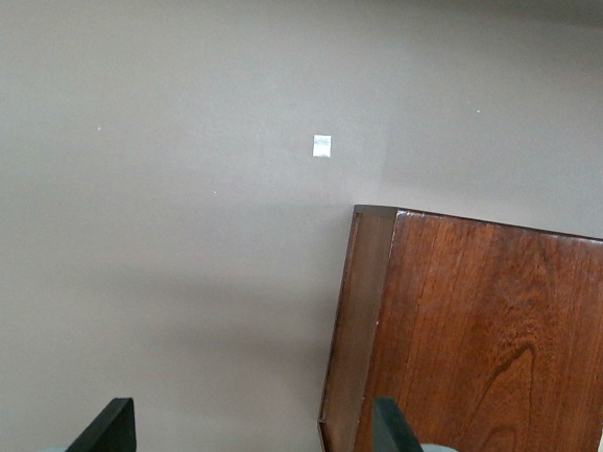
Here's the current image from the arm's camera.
Is the wooden box at column 472, row 320 within a radius of 390 mm around the gripper fingertips? Return a boolean.

True

